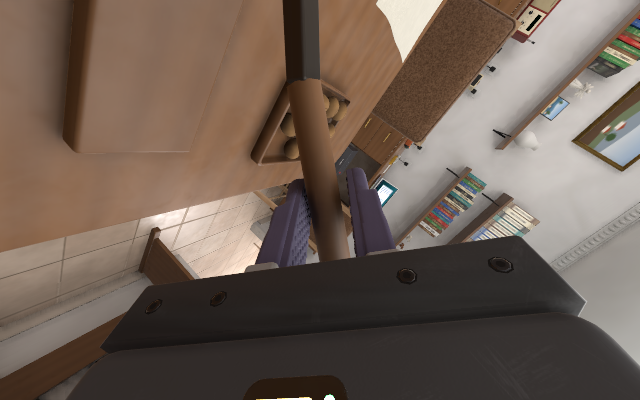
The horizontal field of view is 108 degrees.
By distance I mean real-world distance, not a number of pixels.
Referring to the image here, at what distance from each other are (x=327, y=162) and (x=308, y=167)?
11 millimetres

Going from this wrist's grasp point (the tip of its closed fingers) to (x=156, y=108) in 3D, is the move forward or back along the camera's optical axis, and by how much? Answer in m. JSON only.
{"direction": "forward", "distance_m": 0.032}

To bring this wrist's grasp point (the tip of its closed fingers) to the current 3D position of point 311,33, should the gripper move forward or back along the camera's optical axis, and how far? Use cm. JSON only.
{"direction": "back", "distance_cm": 3.1}

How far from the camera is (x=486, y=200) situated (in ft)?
7.600

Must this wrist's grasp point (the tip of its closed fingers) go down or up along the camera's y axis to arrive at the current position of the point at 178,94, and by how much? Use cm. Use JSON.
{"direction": "up", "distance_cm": 7.7}

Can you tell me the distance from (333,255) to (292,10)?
12.7cm

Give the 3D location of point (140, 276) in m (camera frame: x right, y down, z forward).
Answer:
(-1.207, 0.514, 1.577)

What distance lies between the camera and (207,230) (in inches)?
77.65

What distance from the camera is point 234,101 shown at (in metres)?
0.267

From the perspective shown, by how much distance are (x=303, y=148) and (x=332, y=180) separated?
0.077ft

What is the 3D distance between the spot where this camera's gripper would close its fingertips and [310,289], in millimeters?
98

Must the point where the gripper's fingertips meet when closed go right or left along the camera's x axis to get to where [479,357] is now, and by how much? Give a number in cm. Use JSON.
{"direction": "right", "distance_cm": 2.1}

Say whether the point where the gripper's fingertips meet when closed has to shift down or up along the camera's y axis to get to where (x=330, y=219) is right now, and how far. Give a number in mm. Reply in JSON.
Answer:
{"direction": "down", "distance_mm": 19}

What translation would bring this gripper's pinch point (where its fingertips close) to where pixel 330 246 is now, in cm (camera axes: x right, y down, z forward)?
(0.0, 3.5, -2.0)

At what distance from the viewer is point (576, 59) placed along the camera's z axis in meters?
1.877

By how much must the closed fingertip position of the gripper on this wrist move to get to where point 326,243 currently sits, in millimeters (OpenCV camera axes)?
(-2, 33, -21)

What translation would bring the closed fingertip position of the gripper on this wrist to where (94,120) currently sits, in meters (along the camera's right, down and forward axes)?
(-0.157, -0.045, 0.005)

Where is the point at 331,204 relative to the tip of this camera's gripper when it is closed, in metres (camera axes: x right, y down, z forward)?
(0.001, 0.011, -0.024)

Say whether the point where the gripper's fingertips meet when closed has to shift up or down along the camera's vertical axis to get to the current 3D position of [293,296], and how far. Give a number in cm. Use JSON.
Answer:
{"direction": "down", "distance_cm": 3.3}

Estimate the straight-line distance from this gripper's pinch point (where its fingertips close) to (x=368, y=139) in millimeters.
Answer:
2038
